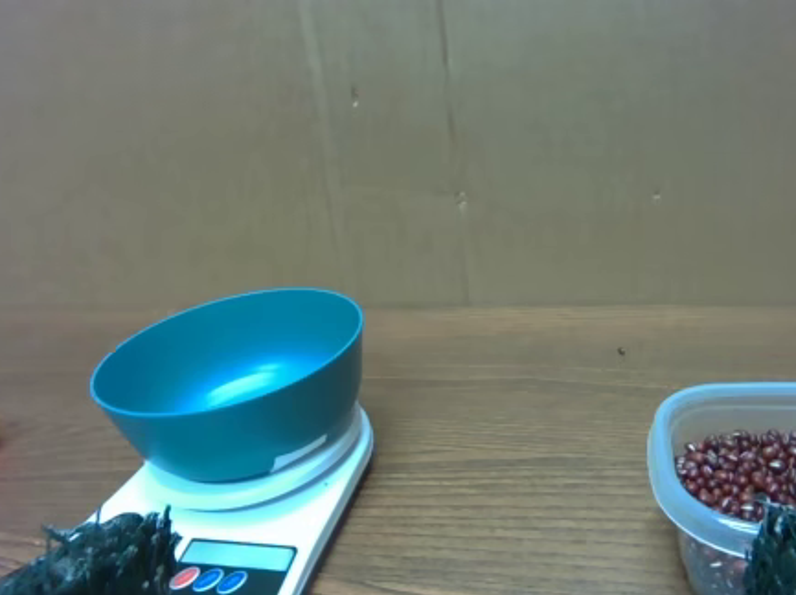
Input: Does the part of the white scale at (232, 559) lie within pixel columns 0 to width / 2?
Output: Yes
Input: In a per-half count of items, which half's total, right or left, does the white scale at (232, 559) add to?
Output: Left
